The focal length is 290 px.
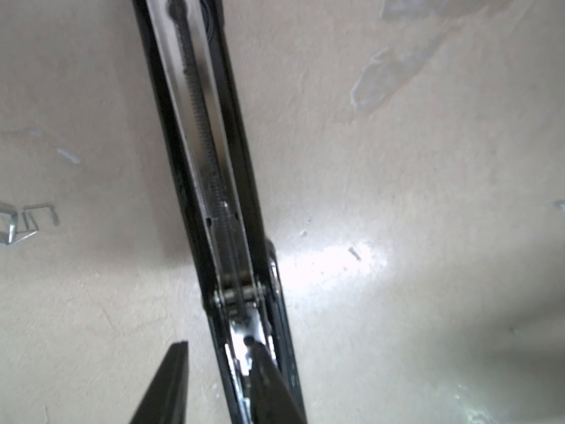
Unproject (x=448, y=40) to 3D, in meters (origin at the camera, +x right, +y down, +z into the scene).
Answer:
(0.053, -0.054, 0.108)

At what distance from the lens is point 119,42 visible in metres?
0.09

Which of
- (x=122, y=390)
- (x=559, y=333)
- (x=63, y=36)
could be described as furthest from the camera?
(x=559, y=333)

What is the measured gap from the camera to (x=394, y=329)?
144 mm

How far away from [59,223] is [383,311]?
0.14 m

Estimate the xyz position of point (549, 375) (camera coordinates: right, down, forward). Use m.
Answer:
(0.115, 0.068, 0.166)

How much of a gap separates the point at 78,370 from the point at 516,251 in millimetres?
195

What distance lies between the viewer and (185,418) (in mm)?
66

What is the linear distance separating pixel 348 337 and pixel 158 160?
109 mm

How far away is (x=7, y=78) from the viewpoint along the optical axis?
0.266 feet

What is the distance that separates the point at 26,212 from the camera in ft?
0.32

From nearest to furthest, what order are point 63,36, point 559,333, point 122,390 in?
point 63,36
point 122,390
point 559,333

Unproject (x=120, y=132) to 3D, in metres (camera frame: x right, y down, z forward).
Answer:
(-0.059, -0.027, 0.095)

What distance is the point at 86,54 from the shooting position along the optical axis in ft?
0.28

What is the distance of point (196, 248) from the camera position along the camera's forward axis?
10.5 cm

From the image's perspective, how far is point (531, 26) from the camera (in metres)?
0.11

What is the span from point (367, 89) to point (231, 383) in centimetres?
12.3

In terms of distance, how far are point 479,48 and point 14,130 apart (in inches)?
6.52

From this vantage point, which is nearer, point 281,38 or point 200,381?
point 281,38

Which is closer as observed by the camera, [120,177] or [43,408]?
[120,177]

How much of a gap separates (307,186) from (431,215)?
50mm

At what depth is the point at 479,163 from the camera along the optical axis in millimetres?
125

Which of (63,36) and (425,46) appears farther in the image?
(425,46)
